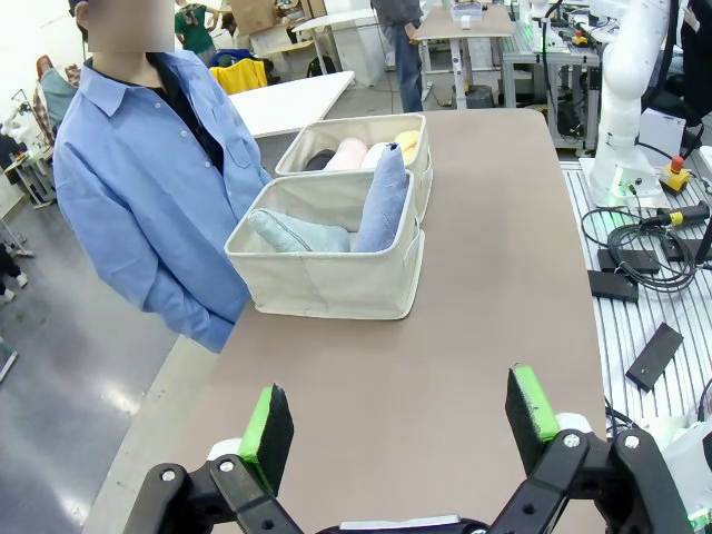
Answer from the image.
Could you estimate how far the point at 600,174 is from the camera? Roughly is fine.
92 centimeters

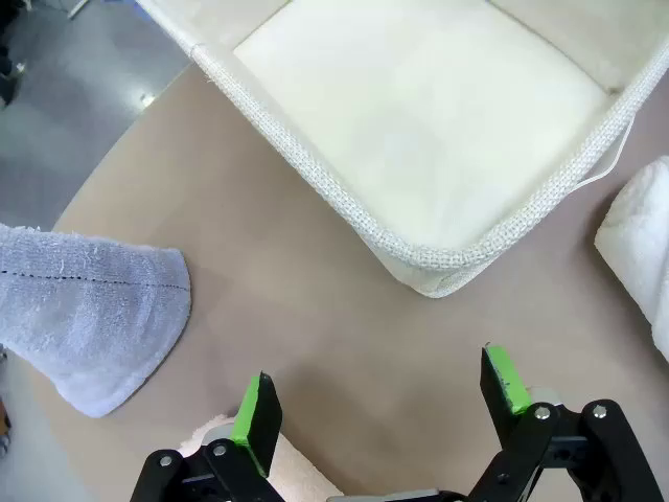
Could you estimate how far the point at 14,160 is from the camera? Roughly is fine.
179 centimeters

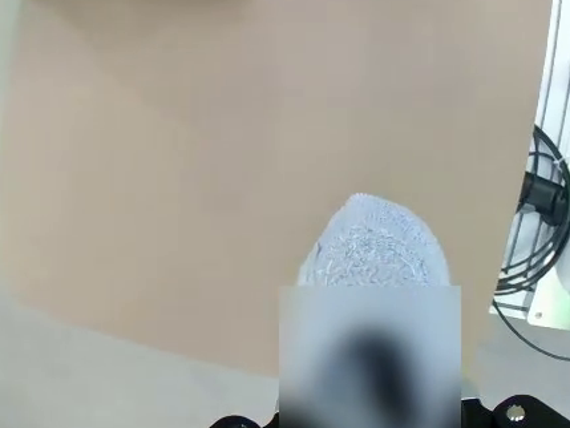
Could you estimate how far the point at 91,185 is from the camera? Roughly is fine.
51 centimeters

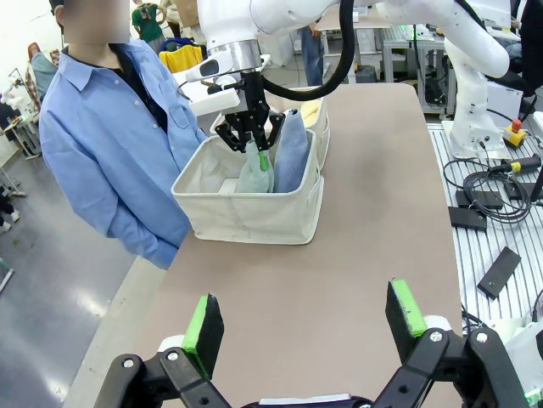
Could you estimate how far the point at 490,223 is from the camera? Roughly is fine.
70 centimeters

